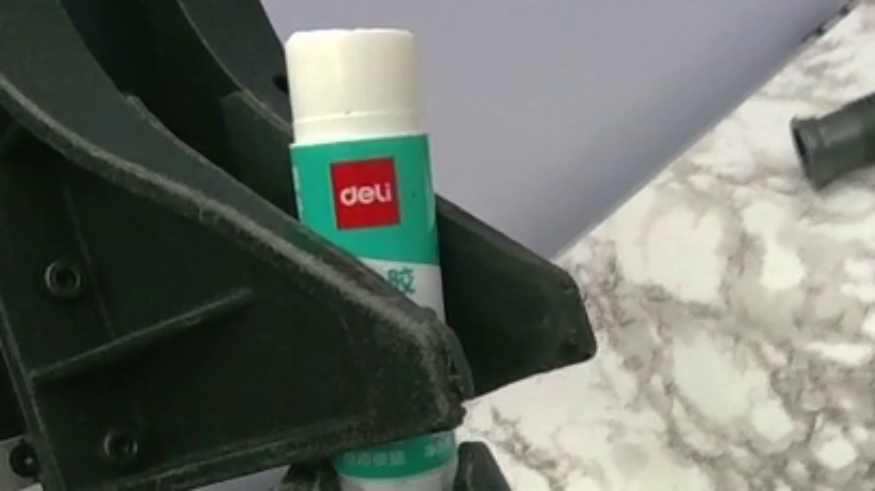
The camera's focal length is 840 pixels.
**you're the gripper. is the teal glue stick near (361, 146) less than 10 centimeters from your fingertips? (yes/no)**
Yes

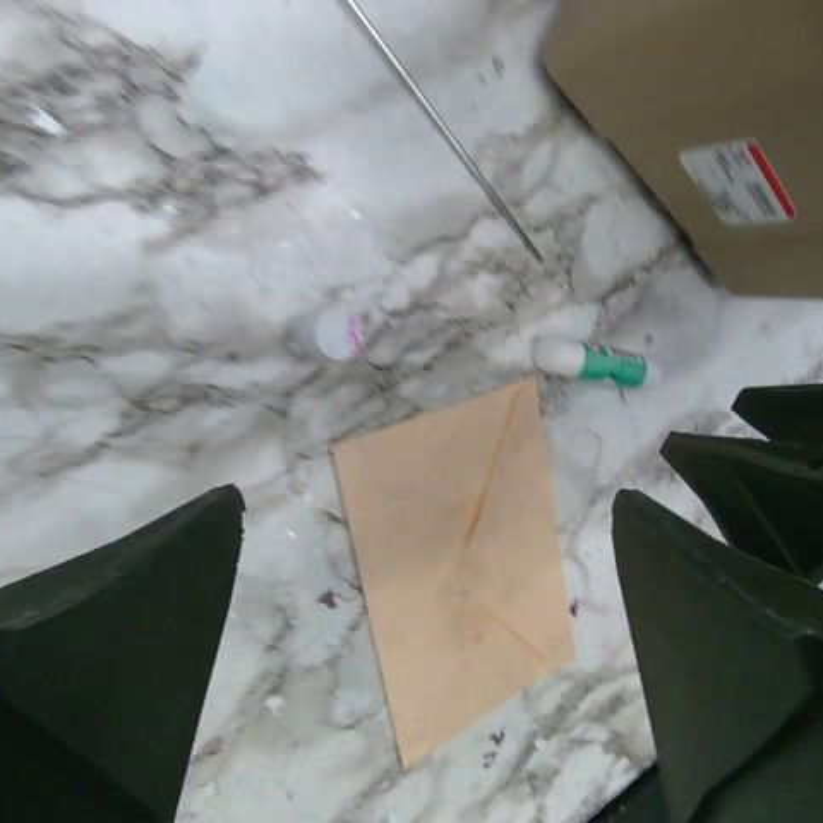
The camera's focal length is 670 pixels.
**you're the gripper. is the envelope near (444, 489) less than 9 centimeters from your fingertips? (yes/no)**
No

